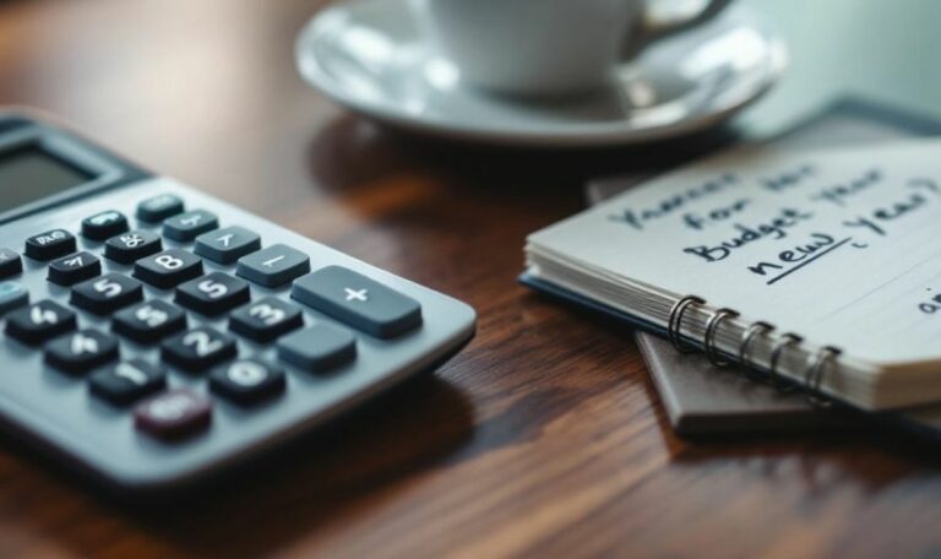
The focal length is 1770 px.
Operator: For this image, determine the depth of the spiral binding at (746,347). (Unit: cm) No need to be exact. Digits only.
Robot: 32
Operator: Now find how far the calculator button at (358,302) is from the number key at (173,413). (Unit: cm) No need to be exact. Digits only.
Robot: 5
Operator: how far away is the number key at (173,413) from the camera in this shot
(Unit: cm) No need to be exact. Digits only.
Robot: 29
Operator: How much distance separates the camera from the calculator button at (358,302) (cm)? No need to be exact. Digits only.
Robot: 32
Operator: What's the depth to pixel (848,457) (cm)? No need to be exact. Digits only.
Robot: 31
